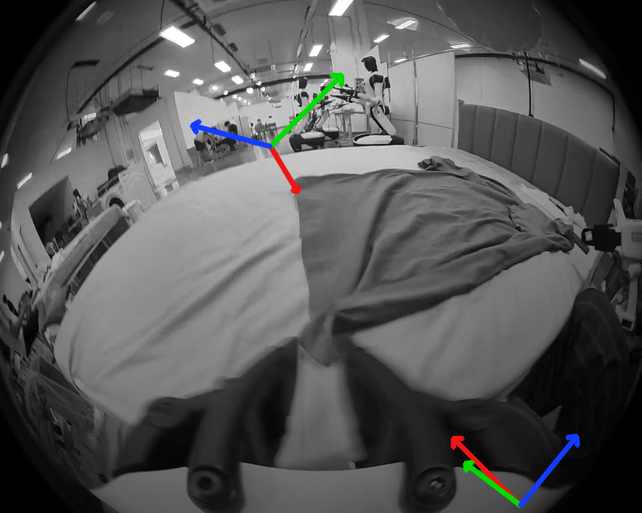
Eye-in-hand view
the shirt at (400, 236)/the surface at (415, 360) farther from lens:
The shirt at (400, 236).
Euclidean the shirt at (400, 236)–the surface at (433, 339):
6.2 inches.
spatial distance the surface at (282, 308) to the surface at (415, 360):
5.9 inches.
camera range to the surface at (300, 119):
127.5 inches.
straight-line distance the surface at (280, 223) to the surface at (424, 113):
141.5 inches.
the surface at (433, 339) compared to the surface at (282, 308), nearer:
The surface at (433, 339).
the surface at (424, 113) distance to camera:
90.9 inches.
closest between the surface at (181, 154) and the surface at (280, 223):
The surface at (280, 223).
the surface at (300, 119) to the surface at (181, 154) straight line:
197.5 inches.
